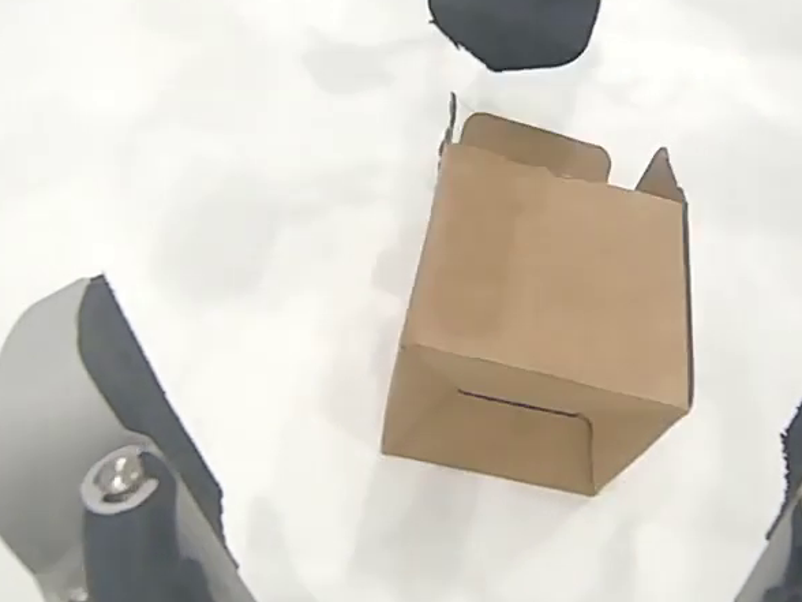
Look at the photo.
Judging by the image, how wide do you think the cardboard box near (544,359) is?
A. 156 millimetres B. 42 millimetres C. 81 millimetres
C.

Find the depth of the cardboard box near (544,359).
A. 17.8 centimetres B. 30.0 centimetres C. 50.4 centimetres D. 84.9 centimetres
A.

